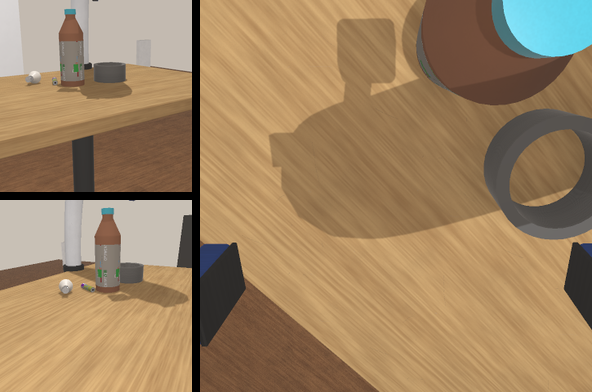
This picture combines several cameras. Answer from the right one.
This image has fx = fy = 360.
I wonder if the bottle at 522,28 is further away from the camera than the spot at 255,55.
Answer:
No
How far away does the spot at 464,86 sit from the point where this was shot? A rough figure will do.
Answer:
15 cm
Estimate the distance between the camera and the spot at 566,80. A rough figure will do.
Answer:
28 cm
